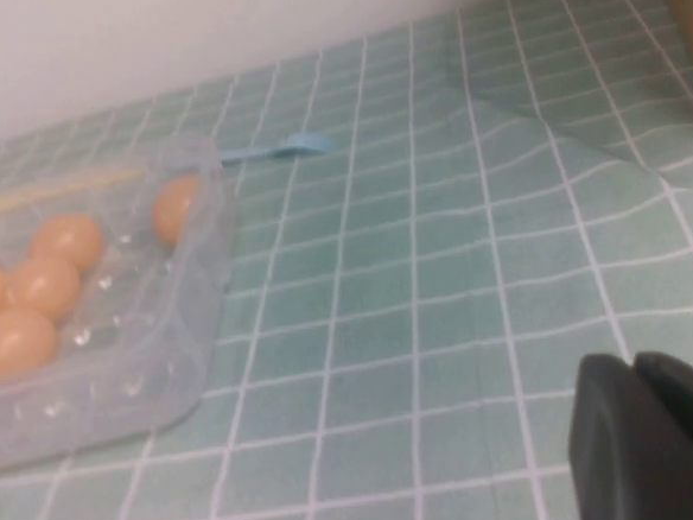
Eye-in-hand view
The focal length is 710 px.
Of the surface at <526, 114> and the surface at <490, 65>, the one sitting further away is the surface at <490, 65>.
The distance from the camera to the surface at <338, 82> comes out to 26.1 in.
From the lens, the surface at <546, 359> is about 12.9 in away.
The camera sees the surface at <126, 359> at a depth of 13.8 in.
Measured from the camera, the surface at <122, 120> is 30.3 in away.
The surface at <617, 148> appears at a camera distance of 17.3 in.
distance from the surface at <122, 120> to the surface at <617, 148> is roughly 20.7 in
